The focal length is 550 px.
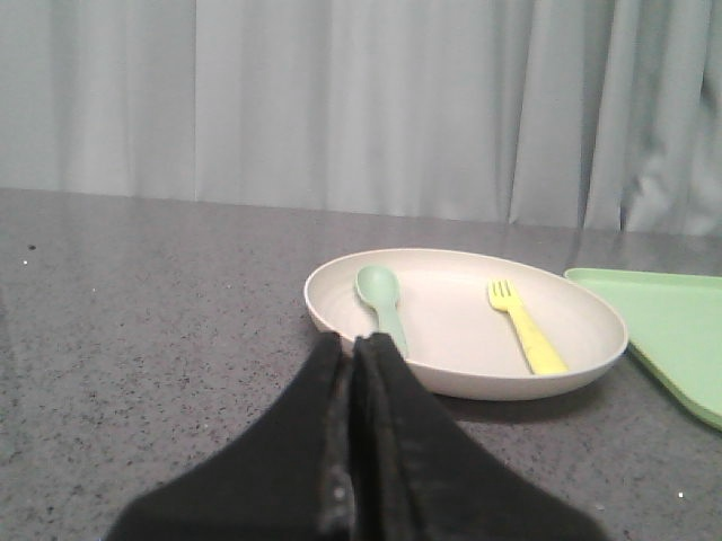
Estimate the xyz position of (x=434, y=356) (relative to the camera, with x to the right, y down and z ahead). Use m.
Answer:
(0.049, 0.075, 0.374)

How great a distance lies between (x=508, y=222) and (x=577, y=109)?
0.174m

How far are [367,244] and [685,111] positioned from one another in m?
0.475

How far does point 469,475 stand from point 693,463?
11.01 inches

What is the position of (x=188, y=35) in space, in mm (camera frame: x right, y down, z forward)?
(-224, -272, 722)

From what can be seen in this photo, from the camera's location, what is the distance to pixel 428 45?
2.382 feet

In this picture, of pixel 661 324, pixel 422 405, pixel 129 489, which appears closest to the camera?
pixel 422 405

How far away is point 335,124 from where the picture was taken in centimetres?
75.4

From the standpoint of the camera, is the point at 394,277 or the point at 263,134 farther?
the point at 263,134

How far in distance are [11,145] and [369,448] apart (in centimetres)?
84.1

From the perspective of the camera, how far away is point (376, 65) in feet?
2.405

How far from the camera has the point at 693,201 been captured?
789mm

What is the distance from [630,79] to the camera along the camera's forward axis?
733mm

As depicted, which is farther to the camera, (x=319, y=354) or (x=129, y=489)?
(x=129, y=489)

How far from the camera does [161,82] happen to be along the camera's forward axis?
73.8 cm

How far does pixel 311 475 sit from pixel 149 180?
777 millimetres

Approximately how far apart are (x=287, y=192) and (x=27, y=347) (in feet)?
1.517

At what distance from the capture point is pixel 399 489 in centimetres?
6.9

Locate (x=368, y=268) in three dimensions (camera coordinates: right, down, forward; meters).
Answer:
(0.005, 0.020, 0.468)

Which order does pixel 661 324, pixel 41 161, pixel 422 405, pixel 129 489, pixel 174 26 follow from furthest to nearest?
pixel 41 161 > pixel 174 26 > pixel 661 324 > pixel 129 489 > pixel 422 405

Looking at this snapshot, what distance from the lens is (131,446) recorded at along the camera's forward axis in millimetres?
268

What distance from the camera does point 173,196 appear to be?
30.81 inches

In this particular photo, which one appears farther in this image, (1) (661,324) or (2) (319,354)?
(1) (661,324)
